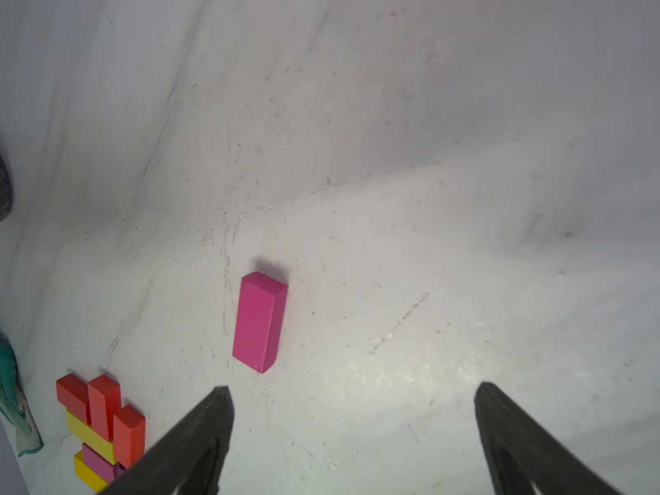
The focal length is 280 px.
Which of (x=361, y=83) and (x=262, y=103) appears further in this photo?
(x=262, y=103)

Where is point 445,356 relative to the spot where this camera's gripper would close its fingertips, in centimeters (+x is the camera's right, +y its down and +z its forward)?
(5.8, 0.8, 5.9)

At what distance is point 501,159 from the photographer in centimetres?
12.5

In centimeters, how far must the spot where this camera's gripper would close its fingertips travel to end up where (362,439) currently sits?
12.1

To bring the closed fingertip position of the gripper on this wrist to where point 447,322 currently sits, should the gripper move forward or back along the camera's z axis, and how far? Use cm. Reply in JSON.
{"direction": "forward", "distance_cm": 5.4}

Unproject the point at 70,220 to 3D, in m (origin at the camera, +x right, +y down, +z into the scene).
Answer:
(-0.261, -0.026, 0.302)

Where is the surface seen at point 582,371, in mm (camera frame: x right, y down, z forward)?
(122, 56, 126)

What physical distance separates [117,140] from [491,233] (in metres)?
0.29

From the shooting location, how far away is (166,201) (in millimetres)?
233

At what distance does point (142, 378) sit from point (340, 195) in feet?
0.93

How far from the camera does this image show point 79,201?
289mm

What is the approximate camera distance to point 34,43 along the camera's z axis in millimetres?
271

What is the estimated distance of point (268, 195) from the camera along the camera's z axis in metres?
0.19

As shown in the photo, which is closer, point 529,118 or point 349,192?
point 529,118

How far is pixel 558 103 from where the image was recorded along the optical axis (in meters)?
0.11

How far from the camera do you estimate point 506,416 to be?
0.243 feet

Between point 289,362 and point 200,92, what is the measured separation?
0.615ft

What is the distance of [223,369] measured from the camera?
0.24m

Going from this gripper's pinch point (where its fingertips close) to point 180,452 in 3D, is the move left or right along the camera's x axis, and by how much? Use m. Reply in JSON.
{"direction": "left", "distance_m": 0.045}

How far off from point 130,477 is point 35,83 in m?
0.37

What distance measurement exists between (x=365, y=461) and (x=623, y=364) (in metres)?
0.16

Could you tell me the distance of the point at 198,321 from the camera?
0.24 metres

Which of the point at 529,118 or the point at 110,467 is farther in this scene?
the point at 110,467

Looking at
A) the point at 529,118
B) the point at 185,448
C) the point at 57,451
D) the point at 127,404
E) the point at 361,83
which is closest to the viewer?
the point at 185,448

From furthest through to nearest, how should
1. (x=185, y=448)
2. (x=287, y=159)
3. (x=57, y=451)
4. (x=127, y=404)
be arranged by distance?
(x=57, y=451) > (x=127, y=404) > (x=287, y=159) > (x=185, y=448)

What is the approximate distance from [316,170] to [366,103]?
0.04 m

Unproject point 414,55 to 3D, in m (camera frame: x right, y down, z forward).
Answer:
(0.042, -0.089, 0.133)
